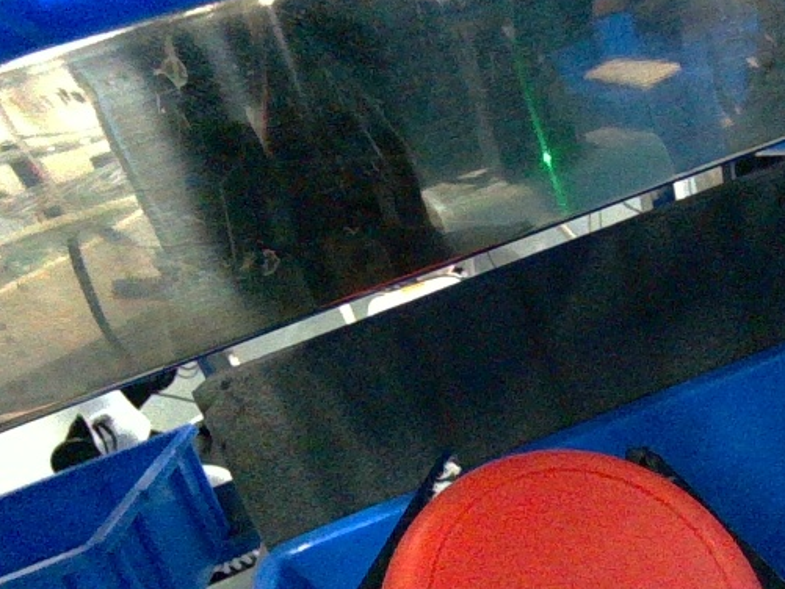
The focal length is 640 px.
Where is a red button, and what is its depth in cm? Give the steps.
Location: (577, 581)
Edges: (387, 570), (752, 570)
Size in pixels = 752 - 387 = 365 px
Real size ~ 3.6 cm
Distance = focal length * real size / size in pixels = 640 * 3.6 / 365 = 6.3 cm
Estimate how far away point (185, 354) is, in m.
0.146
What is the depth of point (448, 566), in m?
0.061
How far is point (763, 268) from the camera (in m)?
0.423
